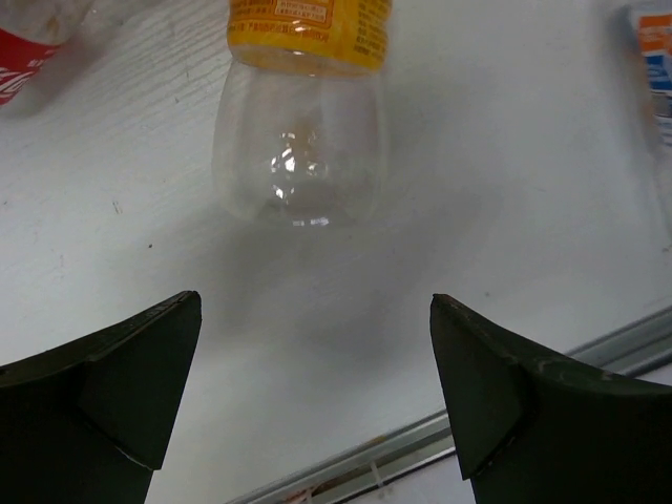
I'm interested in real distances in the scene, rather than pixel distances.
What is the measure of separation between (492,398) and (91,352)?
8.9cm

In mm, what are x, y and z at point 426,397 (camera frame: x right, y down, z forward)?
(63, 90, 260)

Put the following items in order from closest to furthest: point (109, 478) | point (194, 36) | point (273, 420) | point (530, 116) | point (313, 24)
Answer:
point (109, 478)
point (313, 24)
point (194, 36)
point (530, 116)
point (273, 420)

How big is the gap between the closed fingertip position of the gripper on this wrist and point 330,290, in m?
0.07

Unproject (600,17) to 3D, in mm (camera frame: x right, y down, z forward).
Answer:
(122, -107, 184)

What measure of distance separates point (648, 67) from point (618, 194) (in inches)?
2.57

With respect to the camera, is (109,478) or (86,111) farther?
(86,111)

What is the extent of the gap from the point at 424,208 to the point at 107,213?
6.05 inches

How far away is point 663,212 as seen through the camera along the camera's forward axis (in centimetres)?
22.7

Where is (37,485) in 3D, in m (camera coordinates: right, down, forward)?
(-0.052, 0.041, 0.073)

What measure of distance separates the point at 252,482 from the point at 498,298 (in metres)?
0.20

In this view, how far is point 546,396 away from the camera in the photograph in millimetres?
68

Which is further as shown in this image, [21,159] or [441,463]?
[441,463]

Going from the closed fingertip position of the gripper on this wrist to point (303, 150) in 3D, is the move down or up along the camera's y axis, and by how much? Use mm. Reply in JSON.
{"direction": "up", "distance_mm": 66}

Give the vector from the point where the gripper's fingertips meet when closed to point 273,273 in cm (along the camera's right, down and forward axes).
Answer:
(-2.3, -0.8, 6.5)

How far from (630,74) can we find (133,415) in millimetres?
249

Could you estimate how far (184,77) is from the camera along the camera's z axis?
0.17m

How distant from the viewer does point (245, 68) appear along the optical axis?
0.17 m

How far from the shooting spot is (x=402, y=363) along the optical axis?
0.25 m

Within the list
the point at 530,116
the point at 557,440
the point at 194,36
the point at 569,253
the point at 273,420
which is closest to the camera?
the point at 557,440

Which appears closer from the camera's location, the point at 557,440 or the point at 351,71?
the point at 557,440

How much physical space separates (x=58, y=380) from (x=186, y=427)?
19.4cm

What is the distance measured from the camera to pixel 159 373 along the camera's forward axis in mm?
116

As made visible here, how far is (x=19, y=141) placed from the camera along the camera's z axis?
175mm

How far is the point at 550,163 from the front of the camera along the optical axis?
208mm

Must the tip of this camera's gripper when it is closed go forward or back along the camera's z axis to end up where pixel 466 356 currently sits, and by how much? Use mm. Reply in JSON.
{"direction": "back", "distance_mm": 42}

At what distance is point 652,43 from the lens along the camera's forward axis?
0.17 m
